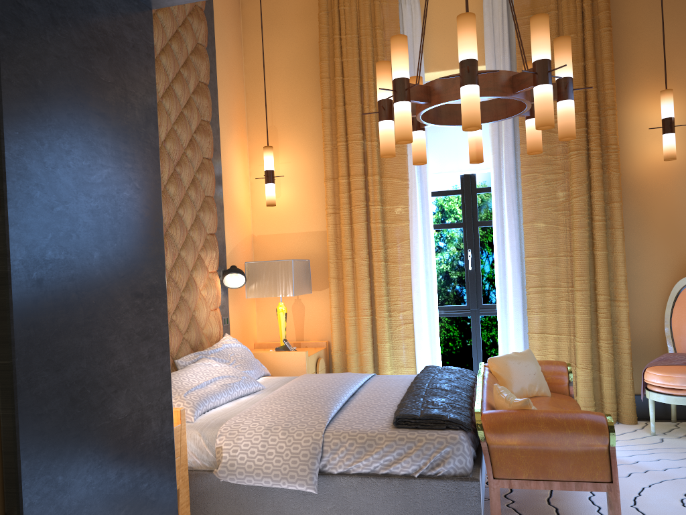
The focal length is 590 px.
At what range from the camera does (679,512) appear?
3.01 metres

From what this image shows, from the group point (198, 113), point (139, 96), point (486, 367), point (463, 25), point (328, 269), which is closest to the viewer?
point (139, 96)

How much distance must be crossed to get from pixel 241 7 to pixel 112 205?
472 cm

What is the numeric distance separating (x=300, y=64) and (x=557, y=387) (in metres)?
3.55

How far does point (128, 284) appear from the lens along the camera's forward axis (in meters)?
1.55

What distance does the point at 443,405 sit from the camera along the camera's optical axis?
10.1ft

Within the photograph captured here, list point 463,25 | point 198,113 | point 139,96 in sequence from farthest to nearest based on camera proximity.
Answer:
point 198,113
point 463,25
point 139,96

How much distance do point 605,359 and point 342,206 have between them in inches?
97.1

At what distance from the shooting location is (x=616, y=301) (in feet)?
15.3

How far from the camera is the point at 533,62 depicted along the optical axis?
283 cm

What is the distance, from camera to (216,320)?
4561mm

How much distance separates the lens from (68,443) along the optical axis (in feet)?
4.29

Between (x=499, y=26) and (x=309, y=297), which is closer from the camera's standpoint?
(x=499, y=26)

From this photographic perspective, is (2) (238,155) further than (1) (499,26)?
Yes

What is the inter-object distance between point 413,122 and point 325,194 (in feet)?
5.58

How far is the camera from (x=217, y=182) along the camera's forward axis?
15.8 ft

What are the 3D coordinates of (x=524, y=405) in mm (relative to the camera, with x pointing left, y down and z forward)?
(-861, 643, 2822)

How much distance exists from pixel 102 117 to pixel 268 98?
13.9 feet

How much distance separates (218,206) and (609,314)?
127 inches

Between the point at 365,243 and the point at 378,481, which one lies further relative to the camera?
the point at 365,243

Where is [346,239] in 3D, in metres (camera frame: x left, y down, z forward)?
(-0.03, -0.26, 5.15)

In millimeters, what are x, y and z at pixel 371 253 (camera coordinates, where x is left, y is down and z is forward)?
(-248, -141, 5183)

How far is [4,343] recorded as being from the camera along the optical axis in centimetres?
117
